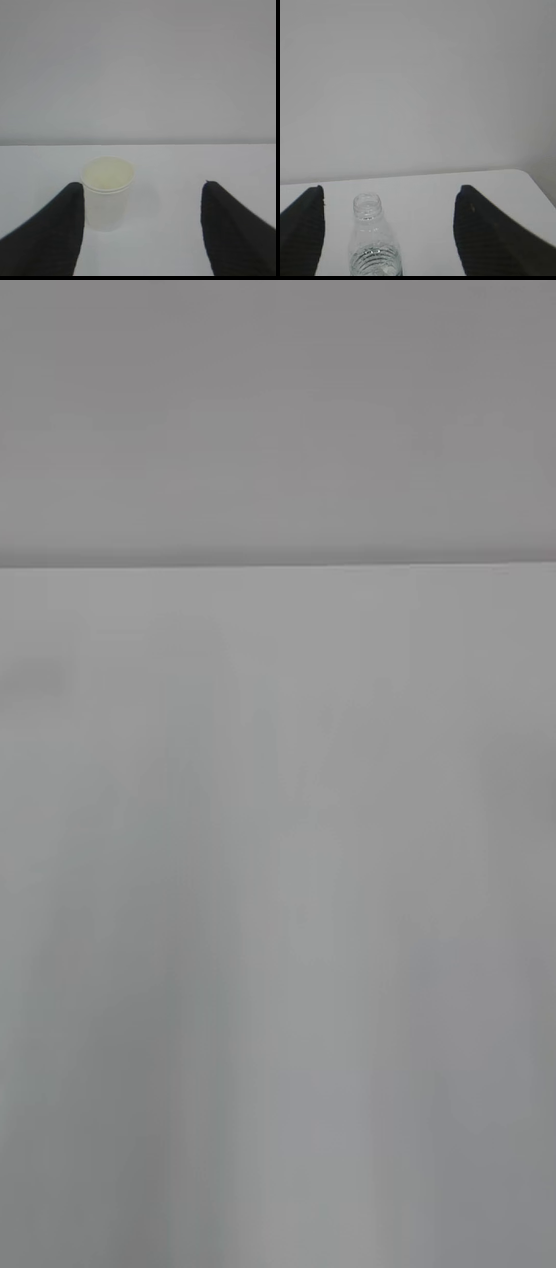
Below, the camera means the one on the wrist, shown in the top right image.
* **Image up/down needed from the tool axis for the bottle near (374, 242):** down
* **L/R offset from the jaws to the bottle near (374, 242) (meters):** left by 0.011
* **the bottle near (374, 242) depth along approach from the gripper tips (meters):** 0.144
